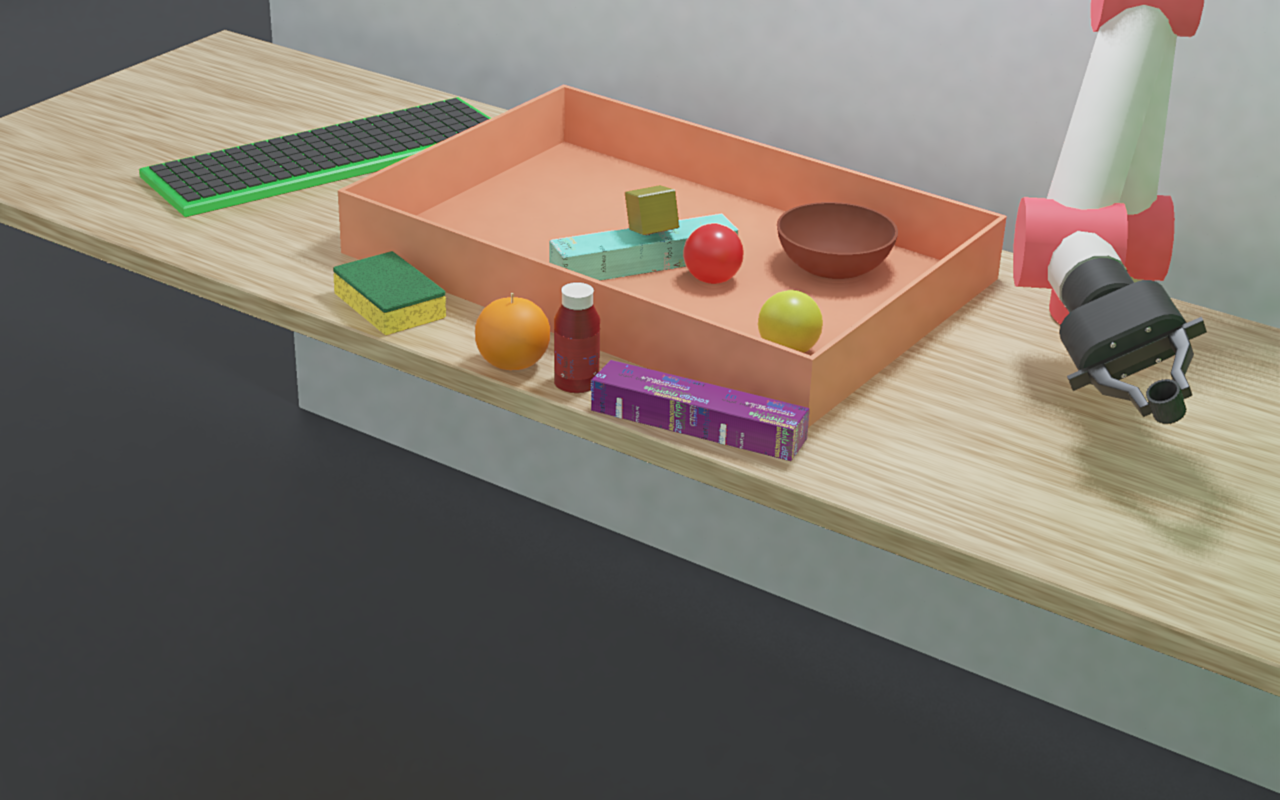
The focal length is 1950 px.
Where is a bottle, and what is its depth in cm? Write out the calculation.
Location: (576, 340)
Opposite edges: (577, 283), (577, 392)
Size in the image = 392 - 283 = 109 px
True size ~ 10.8 cm
Depth = focal length * true size / size in the image = 1950 * 10.8 / 109 = 193.2 cm
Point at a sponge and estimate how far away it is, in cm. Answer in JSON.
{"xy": [389, 292], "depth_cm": 199.4}
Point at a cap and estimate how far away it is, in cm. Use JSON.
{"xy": [1166, 401], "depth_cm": 169.3}
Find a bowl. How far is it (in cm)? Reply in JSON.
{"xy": [836, 235], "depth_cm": 216.8}
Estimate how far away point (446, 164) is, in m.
2.236
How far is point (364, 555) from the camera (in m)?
2.805
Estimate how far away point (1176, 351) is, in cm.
173.9
